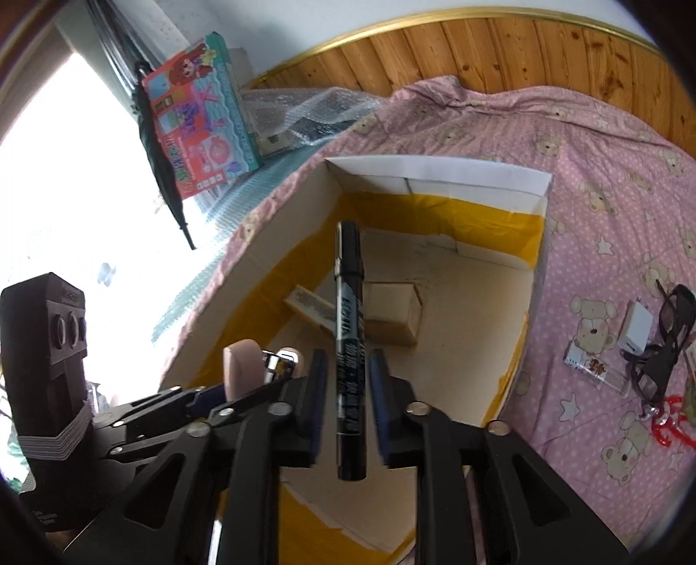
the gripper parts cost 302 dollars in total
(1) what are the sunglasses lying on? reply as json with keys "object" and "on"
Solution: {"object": "sunglasses", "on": "pink bedding"}
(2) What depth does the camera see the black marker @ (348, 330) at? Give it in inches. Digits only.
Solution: 4.5
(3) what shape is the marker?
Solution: it's a long, thin cylinder.
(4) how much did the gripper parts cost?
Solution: the gripper parts cost 302 dollars.
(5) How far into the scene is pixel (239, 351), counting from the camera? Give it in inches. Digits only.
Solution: 5.3
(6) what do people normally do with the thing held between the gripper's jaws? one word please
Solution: writing
